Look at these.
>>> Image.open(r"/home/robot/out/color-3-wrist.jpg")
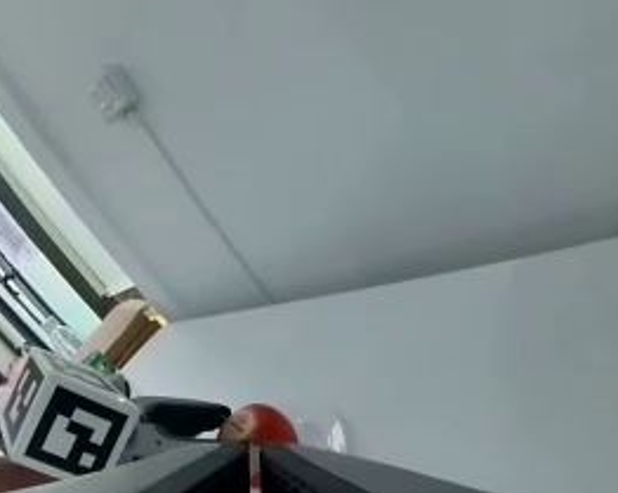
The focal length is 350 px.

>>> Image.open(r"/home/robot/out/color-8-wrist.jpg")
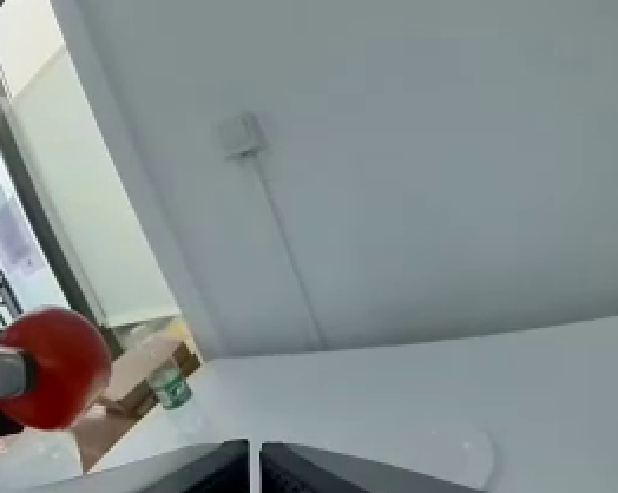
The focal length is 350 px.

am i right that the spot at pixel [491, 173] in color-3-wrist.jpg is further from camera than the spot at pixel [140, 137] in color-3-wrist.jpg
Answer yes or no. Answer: No.
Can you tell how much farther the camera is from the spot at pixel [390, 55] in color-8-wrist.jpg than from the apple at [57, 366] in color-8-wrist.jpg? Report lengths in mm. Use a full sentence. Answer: The spot at pixel [390, 55] in color-8-wrist.jpg sits deeper in the scene than the apple at [57, 366] in color-8-wrist.jpg, by 438 millimetres.
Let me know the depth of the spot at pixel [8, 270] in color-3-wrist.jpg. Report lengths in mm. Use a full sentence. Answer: Measured from the camera, the spot at pixel [8, 270] in color-3-wrist.jpg is 1657 millimetres away.
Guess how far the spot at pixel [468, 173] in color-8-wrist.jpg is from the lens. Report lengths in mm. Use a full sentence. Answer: The z-distance from the camera to the spot at pixel [468, 173] in color-8-wrist.jpg is 627 millimetres.
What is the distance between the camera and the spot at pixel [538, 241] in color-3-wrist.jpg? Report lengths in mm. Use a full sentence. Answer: The range from the camera to the spot at pixel [538, 241] in color-3-wrist.jpg is 514 millimetres.
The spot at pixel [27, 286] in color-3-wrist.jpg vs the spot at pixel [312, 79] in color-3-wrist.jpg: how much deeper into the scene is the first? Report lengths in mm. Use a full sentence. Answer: Relative to the spot at pixel [312, 79] in color-3-wrist.jpg, the spot at pixel [27, 286] in color-3-wrist.jpg is further back by 1212 millimetres.
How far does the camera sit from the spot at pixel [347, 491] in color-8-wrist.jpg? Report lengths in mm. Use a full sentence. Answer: The range from the camera to the spot at pixel [347, 491] in color-8-wrist.jpg is 71 millimetres.
